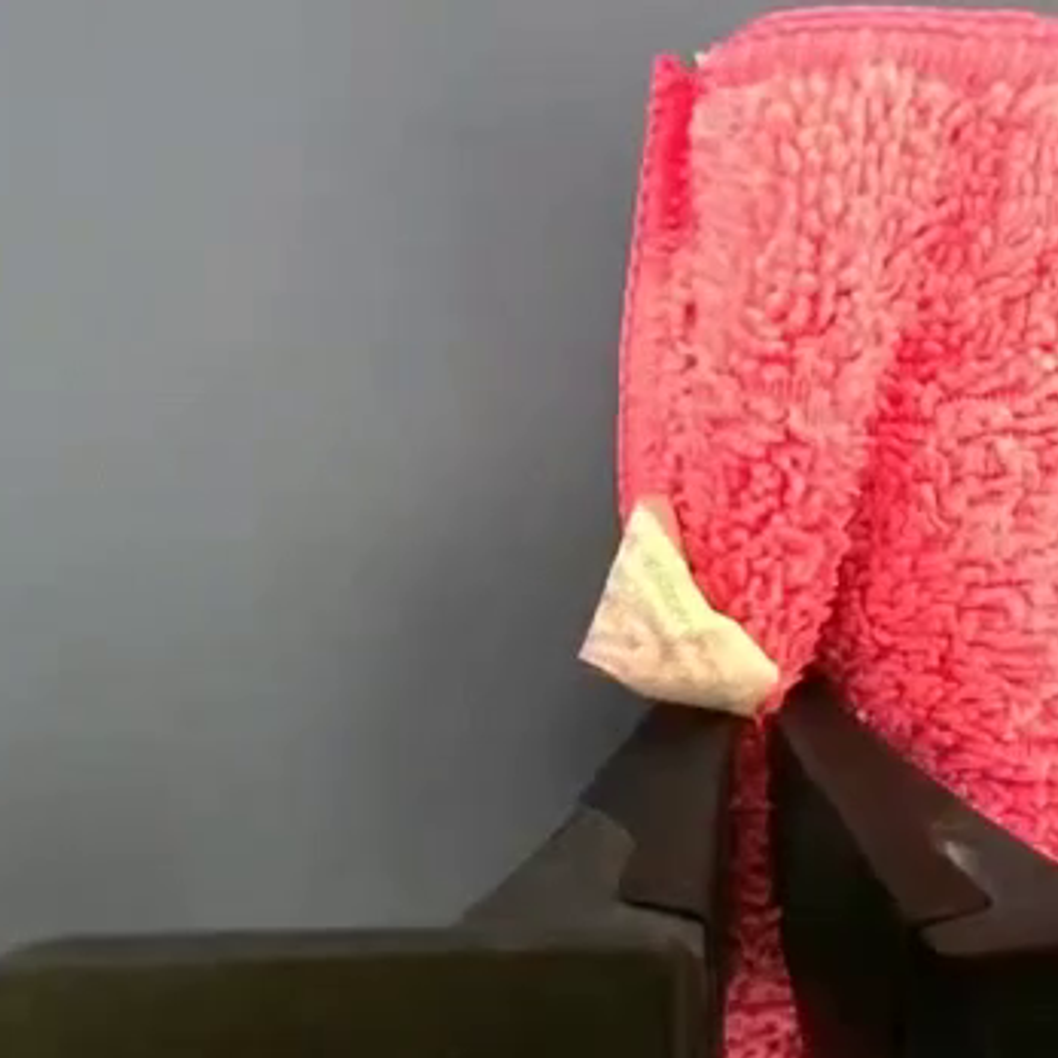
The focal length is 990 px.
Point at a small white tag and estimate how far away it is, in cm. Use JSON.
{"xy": [675, 635], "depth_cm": 9.2}
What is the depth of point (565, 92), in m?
0.100
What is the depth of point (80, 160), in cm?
9.2
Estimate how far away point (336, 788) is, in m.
0.104
